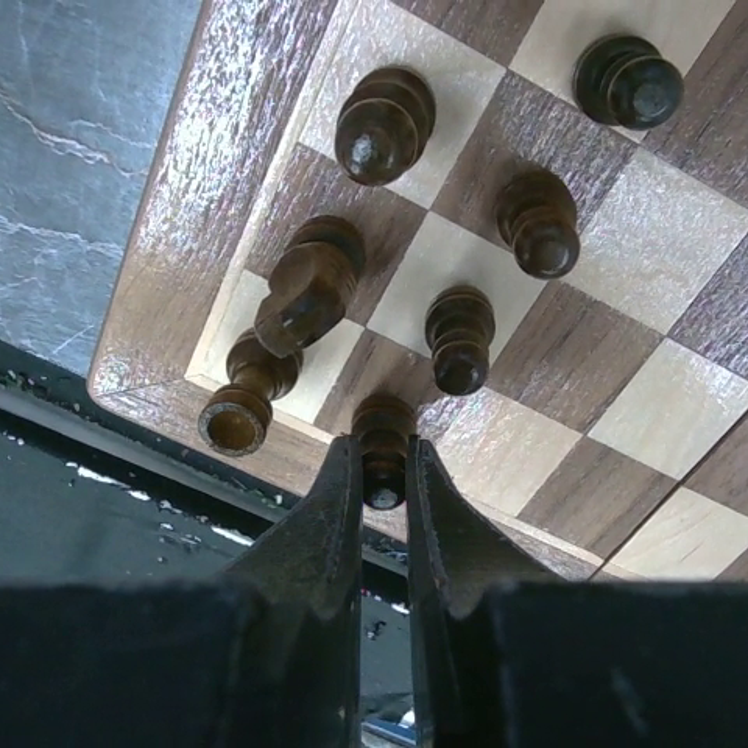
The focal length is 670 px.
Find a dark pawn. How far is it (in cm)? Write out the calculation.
Location: (387, 116)
Endpoints: (341, 108), (424, 144)
Apparent size = √((424 − 341)² + (144 − 108)²) = 90 px
True size ≈ 1.3 cm
Depth = focal length × true size / apparent size = 670 × 1.3 / 90 = 9.7 cm
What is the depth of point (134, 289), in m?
0.153
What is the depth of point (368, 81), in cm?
12.3
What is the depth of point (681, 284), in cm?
14.3
